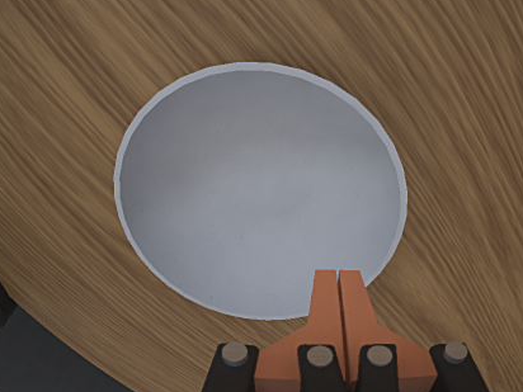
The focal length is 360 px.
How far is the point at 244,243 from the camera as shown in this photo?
207 millimetres

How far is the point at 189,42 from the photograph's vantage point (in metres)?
0.163

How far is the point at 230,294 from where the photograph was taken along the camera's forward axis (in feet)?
0.643

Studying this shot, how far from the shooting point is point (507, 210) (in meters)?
0.185

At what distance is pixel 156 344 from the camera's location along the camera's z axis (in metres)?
0.283

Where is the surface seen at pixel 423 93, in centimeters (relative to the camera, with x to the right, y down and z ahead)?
(7.9, -5.1, 16.1)

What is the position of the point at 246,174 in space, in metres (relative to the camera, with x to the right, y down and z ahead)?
(-0.008, -0.011, 0.190)

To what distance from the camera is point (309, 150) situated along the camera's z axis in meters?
0.179

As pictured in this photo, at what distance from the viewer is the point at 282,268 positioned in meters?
0.202

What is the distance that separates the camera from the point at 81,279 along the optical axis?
25.5 centimetres

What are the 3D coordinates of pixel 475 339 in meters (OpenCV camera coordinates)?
(0.172, 0.119, 0.245)

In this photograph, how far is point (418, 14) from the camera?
0.468 feet
